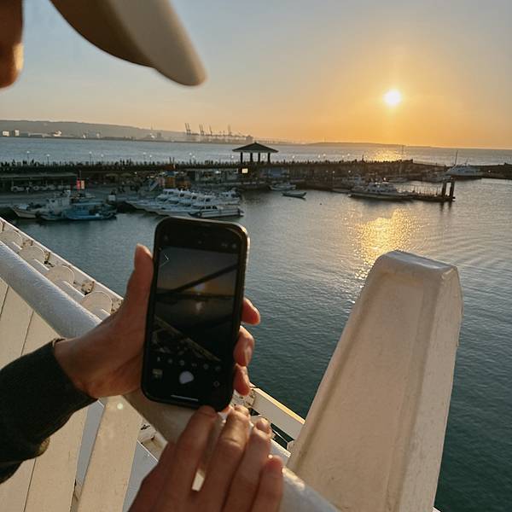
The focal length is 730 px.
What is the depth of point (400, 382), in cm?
57.8
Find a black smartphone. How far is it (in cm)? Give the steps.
Position in the image: (194, 312)
Endpoints: (184, 404), (203, 220)
Size in pixels = √((203 - 184)² + (404 - 220)²) = 185 px
True size ≈ 14.8 cm
Depth = focal length · true size / size in pixels = 730 · 14.8 / 185 = 58.4 cm
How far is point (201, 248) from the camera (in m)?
0.584
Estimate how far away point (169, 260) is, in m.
0.585
